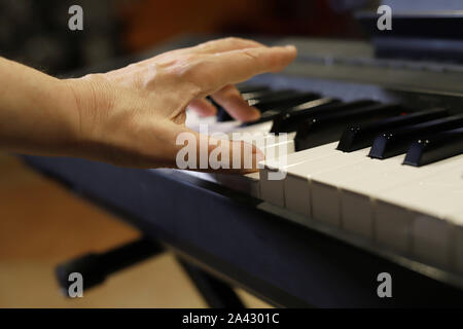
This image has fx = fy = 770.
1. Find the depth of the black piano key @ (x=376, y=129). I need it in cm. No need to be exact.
51 centimeters.
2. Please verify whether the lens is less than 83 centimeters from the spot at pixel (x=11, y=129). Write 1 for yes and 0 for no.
1
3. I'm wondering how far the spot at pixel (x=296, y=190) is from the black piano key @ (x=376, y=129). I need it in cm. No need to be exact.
9 centimeters.
